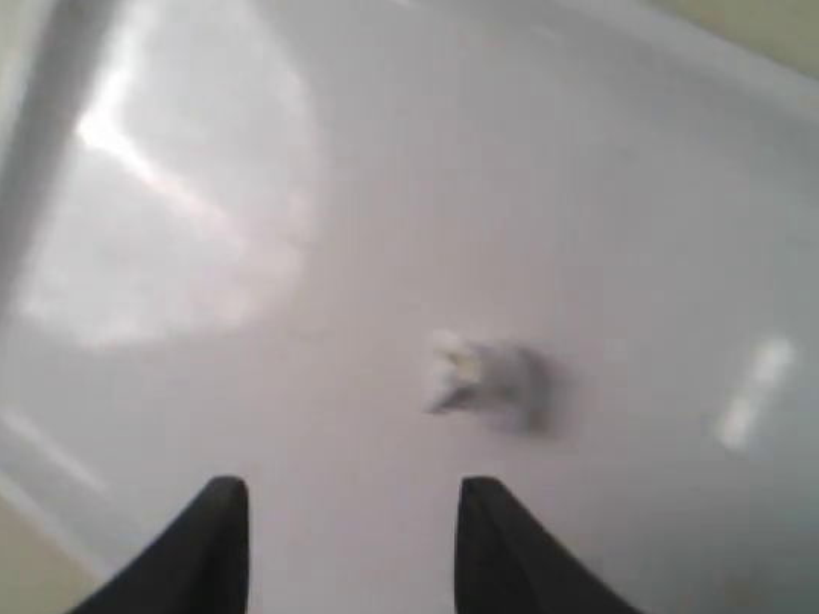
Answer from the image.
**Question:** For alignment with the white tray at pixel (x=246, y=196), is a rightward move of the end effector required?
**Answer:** no

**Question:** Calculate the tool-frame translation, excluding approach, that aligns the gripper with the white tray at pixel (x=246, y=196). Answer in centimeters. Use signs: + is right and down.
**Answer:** -2.5, -4.0

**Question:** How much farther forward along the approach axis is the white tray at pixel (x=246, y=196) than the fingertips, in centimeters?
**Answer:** 7.4

